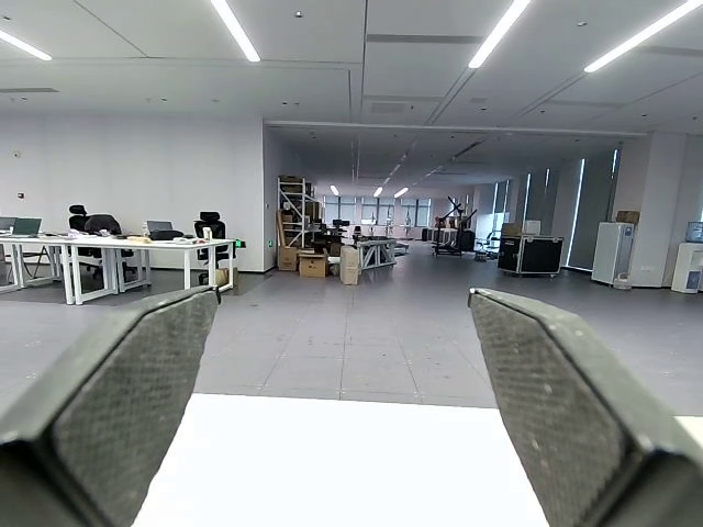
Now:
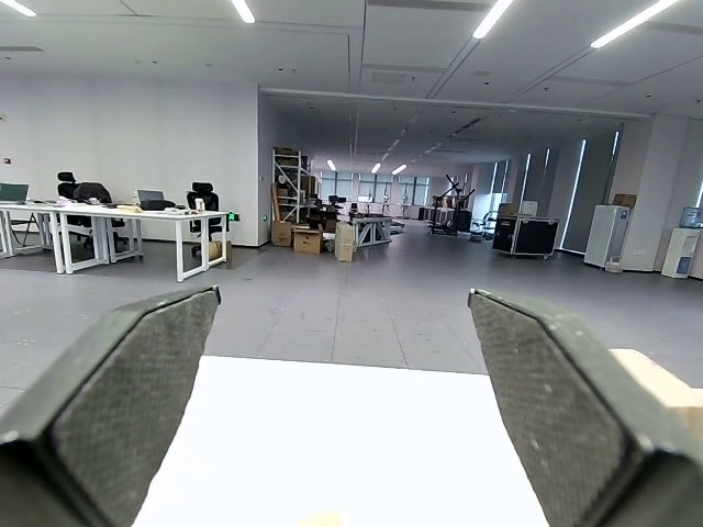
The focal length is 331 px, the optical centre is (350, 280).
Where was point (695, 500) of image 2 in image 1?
on the gripper
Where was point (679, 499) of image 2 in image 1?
on the gripper
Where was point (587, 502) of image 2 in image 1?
on the gripper
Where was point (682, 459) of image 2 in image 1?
on the gripper
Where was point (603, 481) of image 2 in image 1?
on the gripper
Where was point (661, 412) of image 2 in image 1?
on the gripper
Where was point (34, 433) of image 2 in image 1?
on the gripper
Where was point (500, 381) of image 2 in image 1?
on the gripper
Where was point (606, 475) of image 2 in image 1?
on the gripper
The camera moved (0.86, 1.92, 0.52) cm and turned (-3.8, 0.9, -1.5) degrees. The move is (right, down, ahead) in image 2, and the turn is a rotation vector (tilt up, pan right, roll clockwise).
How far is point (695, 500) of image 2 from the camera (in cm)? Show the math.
Same point in image 1: it moves with the camera, so can't triangulate
Estimated depth ≈ 5.0 cm
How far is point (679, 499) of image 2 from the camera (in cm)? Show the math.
Same point in image 1: it moves with the camera, so can't triangulate
Estimated depth ≈ 5.1 cm
